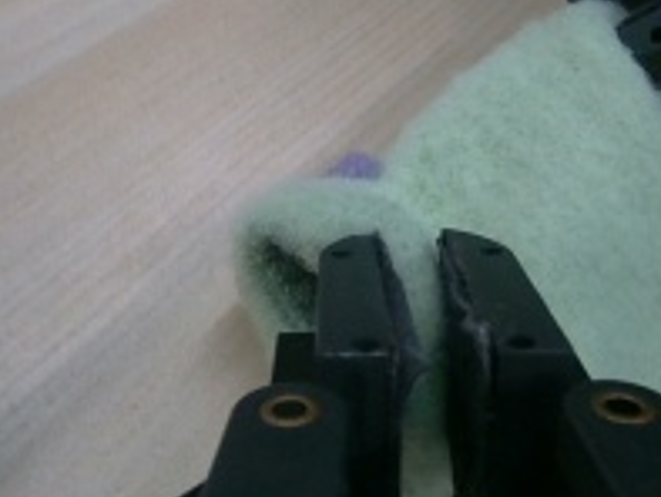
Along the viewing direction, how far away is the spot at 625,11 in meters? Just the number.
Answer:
0.152
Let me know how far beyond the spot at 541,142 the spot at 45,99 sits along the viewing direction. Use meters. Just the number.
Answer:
0.021
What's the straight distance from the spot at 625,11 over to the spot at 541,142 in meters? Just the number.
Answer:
0.054
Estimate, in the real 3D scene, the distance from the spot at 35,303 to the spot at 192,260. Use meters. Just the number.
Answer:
0.027
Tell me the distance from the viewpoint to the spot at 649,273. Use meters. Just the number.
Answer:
0.116
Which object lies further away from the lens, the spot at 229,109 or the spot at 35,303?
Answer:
spot at 229,109
